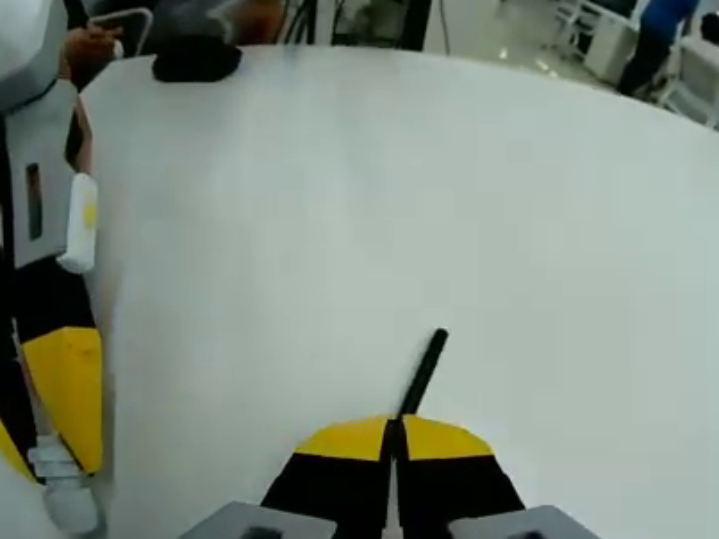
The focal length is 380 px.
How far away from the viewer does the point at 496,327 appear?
175mm

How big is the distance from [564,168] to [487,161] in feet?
0.25

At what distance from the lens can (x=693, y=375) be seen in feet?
0.52

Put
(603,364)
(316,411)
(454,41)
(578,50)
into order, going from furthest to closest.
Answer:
(578,50), (454,41), (603,364), (316,411)

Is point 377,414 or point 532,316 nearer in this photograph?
point 377,414

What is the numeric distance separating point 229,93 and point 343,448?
312mm

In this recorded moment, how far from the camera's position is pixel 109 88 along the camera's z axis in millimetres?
302

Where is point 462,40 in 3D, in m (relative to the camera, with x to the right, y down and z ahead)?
(0.482, -1.078, 1.503)

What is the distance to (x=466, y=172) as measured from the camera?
256 millimetres

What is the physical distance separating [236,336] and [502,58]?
134.69 inches

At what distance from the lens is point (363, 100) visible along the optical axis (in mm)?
309

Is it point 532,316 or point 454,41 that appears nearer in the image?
point 532,316

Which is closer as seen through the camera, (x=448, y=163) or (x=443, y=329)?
(x=443, y=329)

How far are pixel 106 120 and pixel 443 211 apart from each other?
29.6cm

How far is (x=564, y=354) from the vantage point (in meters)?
0.17

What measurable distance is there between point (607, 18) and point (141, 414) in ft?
13.57

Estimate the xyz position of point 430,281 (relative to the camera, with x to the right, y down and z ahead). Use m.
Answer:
(0.036, 0.006, 0.190)

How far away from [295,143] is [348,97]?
9.2 centimetres

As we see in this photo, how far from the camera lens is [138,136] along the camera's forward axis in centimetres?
24.8

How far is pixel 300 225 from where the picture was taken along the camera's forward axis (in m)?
0.21

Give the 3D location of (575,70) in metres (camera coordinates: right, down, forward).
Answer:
(2.109, -1.920, 2.890)

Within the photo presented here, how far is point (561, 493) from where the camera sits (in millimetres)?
122

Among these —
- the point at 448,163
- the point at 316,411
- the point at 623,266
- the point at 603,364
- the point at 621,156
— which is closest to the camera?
the point at 316,411
